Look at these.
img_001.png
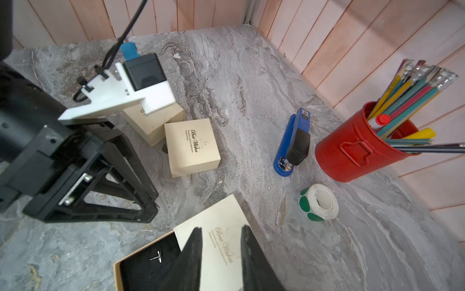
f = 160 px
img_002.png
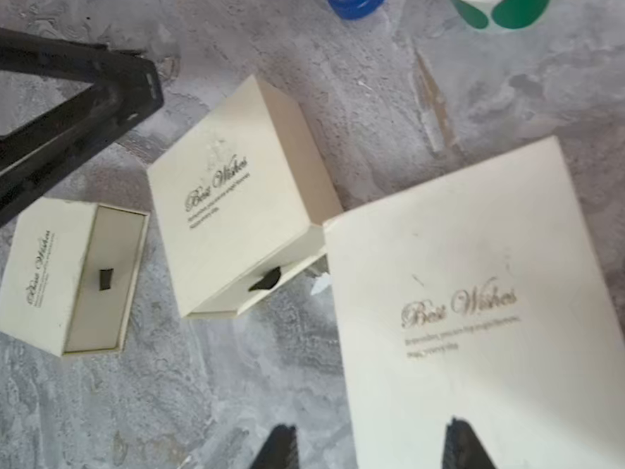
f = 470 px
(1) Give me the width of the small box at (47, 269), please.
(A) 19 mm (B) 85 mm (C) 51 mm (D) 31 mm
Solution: B
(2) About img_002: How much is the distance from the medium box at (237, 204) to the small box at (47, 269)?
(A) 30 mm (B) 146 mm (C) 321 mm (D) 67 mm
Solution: B
